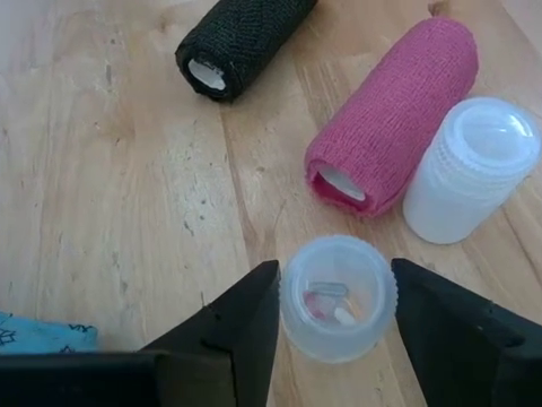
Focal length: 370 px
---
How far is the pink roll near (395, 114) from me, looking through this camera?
149 mm.
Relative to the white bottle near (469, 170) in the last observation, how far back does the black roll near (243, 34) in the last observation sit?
74 mm.
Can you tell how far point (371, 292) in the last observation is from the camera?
I'd say 93 mm.
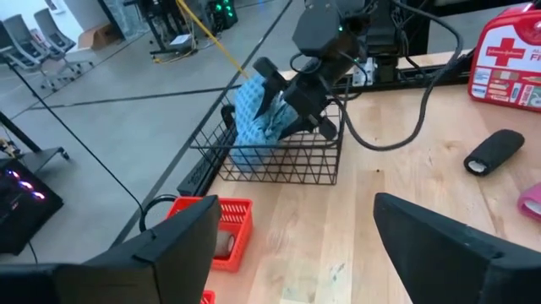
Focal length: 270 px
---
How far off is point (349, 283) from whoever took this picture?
The camera is 369 mm from point (349, 283).
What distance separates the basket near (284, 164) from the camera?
The camera is 554 mm from the basket near (284, 164).
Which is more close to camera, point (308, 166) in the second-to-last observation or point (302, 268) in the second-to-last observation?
Point (302, 268) in the second-to-last observation, by the look of it.
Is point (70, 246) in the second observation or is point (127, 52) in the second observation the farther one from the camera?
Point (127, 52) in the second observation, I'd say.
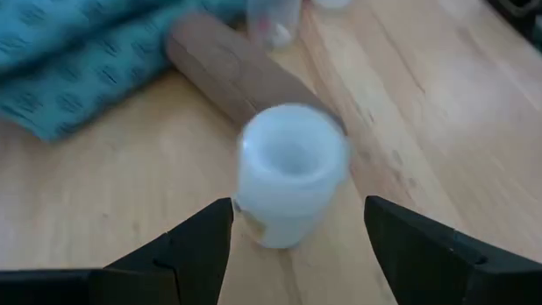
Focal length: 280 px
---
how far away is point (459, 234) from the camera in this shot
71 mm or so.
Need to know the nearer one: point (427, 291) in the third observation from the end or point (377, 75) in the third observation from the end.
It looks like point (427, 291) in the third observation from the end is nearer.
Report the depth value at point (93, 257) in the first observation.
I'd say 172 mm.
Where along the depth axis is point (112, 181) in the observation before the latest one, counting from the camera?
The camera is 2071 mm from point (112, 181) in the observation before the latest one.
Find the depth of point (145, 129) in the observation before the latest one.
It's roughly 2562 mm from the lens.
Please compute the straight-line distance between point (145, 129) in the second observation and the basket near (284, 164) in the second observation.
Around 2362 mm.
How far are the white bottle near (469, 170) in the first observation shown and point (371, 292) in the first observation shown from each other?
Roughly 53 mm.
